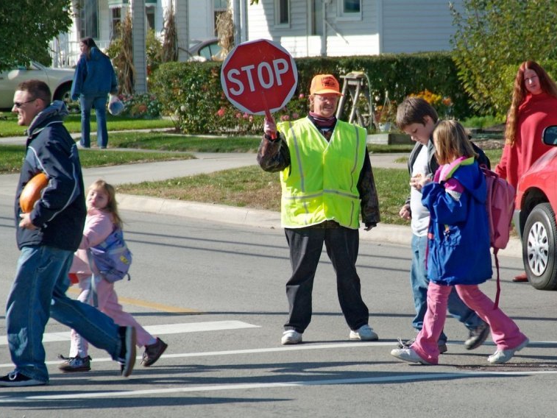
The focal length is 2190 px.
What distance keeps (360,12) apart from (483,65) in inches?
820

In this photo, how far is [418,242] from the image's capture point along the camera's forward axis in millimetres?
14455

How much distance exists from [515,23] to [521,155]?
58.9ft

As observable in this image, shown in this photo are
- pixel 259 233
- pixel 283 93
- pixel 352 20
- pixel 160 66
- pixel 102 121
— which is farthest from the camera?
pixel 352 20

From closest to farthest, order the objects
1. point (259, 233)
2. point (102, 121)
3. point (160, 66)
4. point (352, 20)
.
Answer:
point (259, 233)
point (102, 121)
point (160, 66)
point (352, 20)

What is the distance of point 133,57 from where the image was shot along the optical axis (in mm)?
66615

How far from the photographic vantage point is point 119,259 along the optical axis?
1357cm

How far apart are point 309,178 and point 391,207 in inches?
488

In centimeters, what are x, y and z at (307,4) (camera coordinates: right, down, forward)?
(84, -585, 6244)

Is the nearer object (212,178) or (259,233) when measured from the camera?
(259,233)

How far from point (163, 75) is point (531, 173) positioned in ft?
97.1

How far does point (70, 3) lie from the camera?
2380 inches

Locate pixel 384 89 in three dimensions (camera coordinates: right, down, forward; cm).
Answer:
(227, -256, 4688)

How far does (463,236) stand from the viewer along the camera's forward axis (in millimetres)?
13206

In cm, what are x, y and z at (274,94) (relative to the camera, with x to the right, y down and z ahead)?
(-3, -80, 1521)

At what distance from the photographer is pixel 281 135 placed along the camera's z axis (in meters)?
14.9

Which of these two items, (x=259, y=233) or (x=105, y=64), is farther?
(x=105, y=64)

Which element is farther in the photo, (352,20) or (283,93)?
(352,20)

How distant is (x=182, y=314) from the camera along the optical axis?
17.0 meters

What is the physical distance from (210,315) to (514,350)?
3771mm

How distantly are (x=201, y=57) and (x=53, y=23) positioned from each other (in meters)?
12.0

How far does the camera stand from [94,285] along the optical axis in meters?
13.6

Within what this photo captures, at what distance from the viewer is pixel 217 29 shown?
76.7 metres
